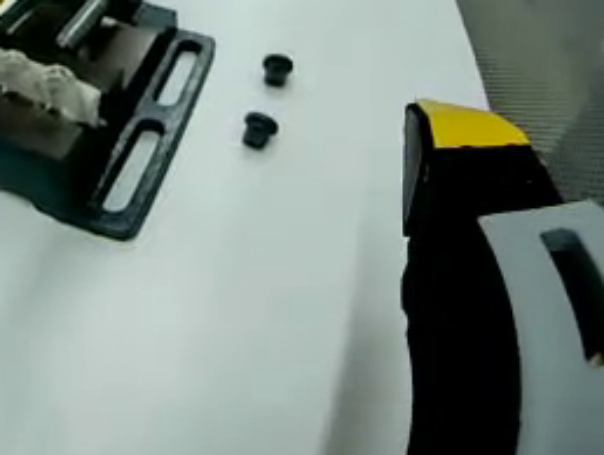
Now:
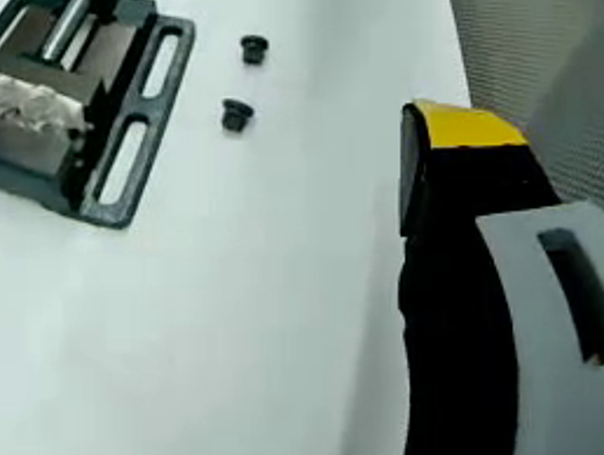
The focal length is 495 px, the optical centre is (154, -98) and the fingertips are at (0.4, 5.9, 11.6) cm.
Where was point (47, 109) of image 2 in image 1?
[59, 93]
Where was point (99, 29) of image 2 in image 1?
[118, 29]
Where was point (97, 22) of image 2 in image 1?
[115, 24]
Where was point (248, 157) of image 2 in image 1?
[266, 171]
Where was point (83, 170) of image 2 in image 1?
[90, 168]
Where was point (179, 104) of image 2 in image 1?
[195, 117]
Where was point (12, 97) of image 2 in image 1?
[21, 76]
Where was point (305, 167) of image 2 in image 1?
[321, 184]
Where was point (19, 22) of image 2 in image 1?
[29, 17]
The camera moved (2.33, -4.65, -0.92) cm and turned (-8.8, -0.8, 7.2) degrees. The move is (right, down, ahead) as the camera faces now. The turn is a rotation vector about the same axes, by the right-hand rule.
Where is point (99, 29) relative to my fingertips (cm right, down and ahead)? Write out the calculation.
Same point in image 1: (118, 29)
Lens distortion: small
Corrected for the turn = (118, 29) rotated by (8.8, 0.8, -7.2) degrees = (137, -46)
Disparity in y = -46 − 29 = -75 px
Pixels from centre = -46 − (-98) = 52 px
Depth = (focal length × move down − pixels from centre × move ahead) / disparity = (495 × (-4.65) − 52 × (-0.92)) / (-75) = (-2301.75 − (-47.84)) / (-75) = -2253.91 / (-75) = 30.1 cm
Right of the camera ≈ -3.4 cm
Down from the camera ≈ 7.9 cm
From the fingertips = (right, down, depth) − fingertips = (-3.4, 7.9, 30.1) − (0.4, 5.9, 11.6) = (-3.8, 2.0, 18.5) cm
Between the fingers? no
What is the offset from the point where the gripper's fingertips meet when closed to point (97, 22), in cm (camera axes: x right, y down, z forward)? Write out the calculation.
Same point in image 1: (115, 24)
Lens distortion: small
Corrected for the turn = (115, 24) rotated by (8.8, 0.8, -7.2) degrees = (133, -51)
Disparity in y = -51 − 22 = -73 px
Pixels from centre = -51 − (-98) = 47 px
Depth = (focal length × move down − pixels from centre × move ahead) / disparity = (495 × (-4.65) − 47 × (-0.92)) / (-73) = (-2301.75 − (-43.24)) / (-73) = -2258.51 / (-73) = 30.9 cm
Right of the camera ≈ -3.7 cm
Down from the camera ≈ 7.7 cm
From the fingertips = (right, down, depth) − fingertips = (-3.7, 7.7, 30.9) − (0.4, 5.9, 11.6) = (-4.1, 1.8, 19.3) cm
Between the fingers? no
